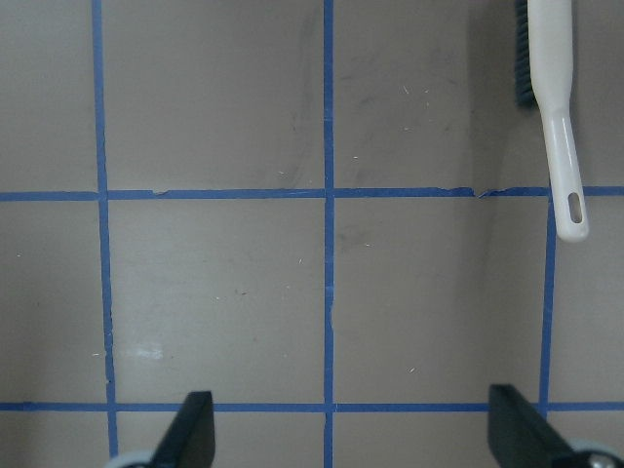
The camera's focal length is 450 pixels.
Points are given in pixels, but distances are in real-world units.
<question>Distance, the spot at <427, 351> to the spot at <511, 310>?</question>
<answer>Looks like 4.0 inches.</answer>
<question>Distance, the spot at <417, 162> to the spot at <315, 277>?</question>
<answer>Looks like 6.4 inches.</answer>
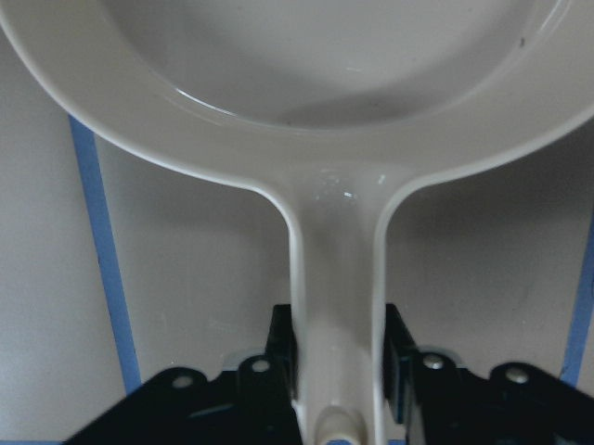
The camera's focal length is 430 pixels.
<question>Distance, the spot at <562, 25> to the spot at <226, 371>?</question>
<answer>Looks like 6.7 inches.</answer>
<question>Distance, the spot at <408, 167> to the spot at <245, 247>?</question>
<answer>Looks like 3.7 inches.</answer>
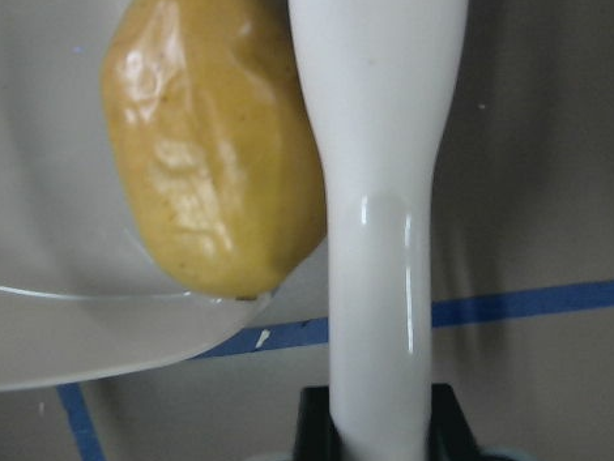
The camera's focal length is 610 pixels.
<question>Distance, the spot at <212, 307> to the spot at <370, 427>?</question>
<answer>Looks like 3.9 inches.</answer>
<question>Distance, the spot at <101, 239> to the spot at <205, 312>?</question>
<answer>Looks like 1.7 inches.</answer>
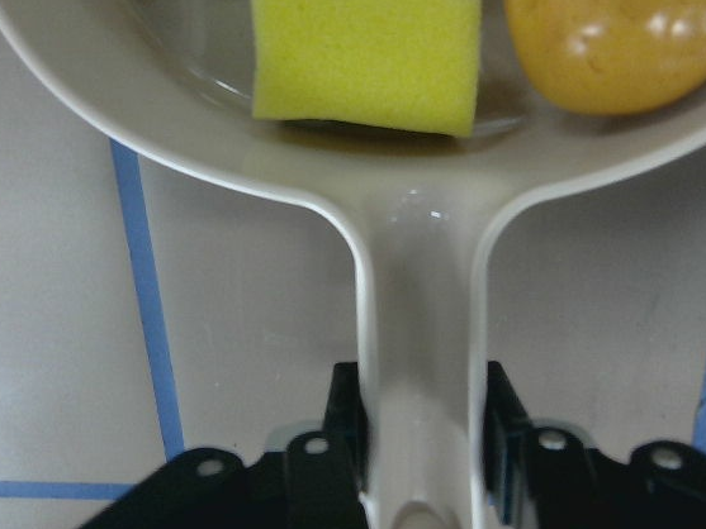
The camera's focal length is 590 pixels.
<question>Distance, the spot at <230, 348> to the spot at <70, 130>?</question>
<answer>Looks like 4.2 inches.</answer>
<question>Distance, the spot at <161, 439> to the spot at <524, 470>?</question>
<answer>Looks like 8.4 inches.</answer>
